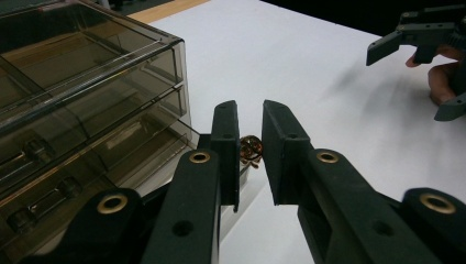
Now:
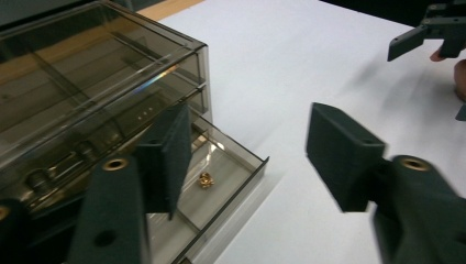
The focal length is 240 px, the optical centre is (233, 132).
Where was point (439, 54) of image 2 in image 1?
[413, 60]
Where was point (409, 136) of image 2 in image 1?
[391, 139]
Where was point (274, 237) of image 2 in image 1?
[258, 246]
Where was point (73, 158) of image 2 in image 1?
[22, 159]
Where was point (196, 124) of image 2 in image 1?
[173, 128]
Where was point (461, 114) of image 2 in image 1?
[439, 114]
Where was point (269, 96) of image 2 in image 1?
[251, 101]
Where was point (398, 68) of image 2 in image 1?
[377, 74]
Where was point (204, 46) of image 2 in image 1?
[181, 41]
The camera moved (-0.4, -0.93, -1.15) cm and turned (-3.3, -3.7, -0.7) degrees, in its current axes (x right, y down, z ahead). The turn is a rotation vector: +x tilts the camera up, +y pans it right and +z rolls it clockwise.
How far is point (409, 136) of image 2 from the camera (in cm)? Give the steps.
Same point in image 1: (391, 139)
Lens distortion: small
With the camera's turn undone = (391, 139) rotated by (3.3, 3.7, 0.7) degrees = (414, 127)
Disparity in y = 127 - 136 = -9 px, too small to triangulate
Depth: about 25.9 cm
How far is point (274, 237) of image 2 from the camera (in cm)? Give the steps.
Same point in image 1: (258, 246)
Lens distortion: small
With the camera's turn undone = (258, 246) rotated by (3.3, 3.7, 0.7) degrees = (272, 231)
Disparity in y = 231 - 237 = -6 px, too small to triangulate
Depth: about 19.0 cm
